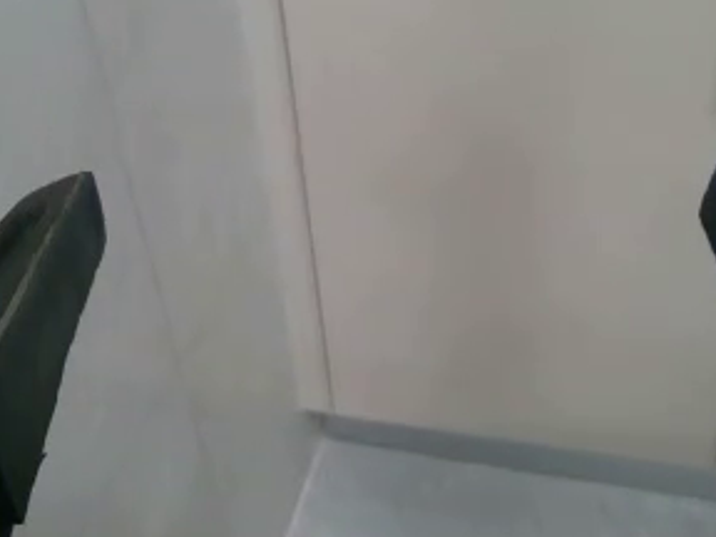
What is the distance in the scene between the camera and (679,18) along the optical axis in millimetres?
580

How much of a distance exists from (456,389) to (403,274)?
156 mm

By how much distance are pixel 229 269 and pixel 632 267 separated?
1.161ft

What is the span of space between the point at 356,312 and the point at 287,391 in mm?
127

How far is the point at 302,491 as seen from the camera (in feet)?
3.160

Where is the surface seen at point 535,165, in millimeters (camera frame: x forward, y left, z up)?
(680, -152, 88)

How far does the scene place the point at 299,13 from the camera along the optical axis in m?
0.645

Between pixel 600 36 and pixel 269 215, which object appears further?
pixel 269 215

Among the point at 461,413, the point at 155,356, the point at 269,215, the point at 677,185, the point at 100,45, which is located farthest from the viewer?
the point at 461,413

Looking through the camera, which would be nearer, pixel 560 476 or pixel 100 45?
pixel 100 45

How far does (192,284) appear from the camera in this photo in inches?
24.91

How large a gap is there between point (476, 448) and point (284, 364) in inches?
11.03

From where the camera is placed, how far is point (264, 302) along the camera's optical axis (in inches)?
30.99

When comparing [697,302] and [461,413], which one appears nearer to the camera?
[697,302]

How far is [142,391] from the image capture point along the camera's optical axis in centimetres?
57.0

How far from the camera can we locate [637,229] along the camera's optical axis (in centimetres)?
69.7

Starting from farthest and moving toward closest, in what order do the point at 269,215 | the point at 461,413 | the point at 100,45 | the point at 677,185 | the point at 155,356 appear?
the point at 461,413
the point at 269,215
the point at 677,185
the point at 155,356
the point at 100,45

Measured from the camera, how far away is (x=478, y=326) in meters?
0.802

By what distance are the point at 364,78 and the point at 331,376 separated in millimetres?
355

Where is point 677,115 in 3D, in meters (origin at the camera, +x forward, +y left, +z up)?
(0.627, -0.251, 0.120)

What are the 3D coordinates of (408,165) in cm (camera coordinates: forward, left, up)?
(70.8, -4.7, 9.1)

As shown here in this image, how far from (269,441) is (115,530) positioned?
29.7 centimetres

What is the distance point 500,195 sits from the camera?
705mm
